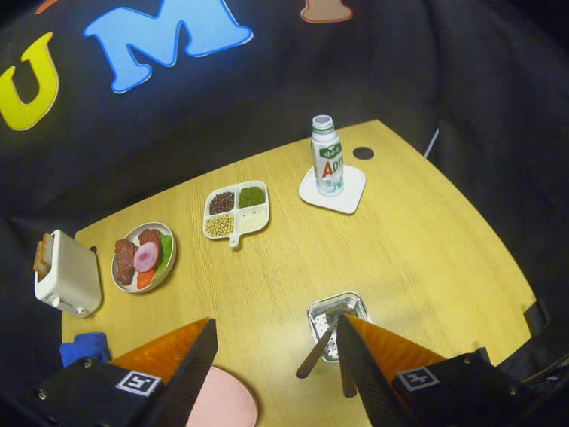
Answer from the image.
(1) Is the spot at (272, 364) further back in the scene than the white coaster seen at (351, 198)? Reply YES or NO.
Solution: NO
(2) Is the bottle seen at (327, 157) further back in the scene than the pink plate seen at (223, 405)? Reply YES or NO.
Solution: YES
(3) Is the wooden table seen at (430, 262) further back in the scene than the spot at (178, 177)? Reply YES or NO.
Solution: NO
(4) Is the spot at (474, 300) further back in the scene than the spot at (323, 198)? Reply YES or NO.
Solution: NO
(5) Is the spot at (390, 293) further back in the scene than the spot at (210, 141)? Reply YES or NO.
Solution: NO
(6) Let me know the depth of the spot at (285, 52). Reply in plain English.
Solution: Maybe 52.0 centimetres.
(7) How far are the bottle seen at (327, 157) and the wooden table seen at (430, 262) from each other? Reply in plain English.
Solution: ~30.5 centimetres
(8) If you measured straight from the spot at (285, 52) to the pink plate seen at (223, 405) with a ruler, what would you get? Reply in plain English.
Solution: Straight line: 88.9 centimetres.
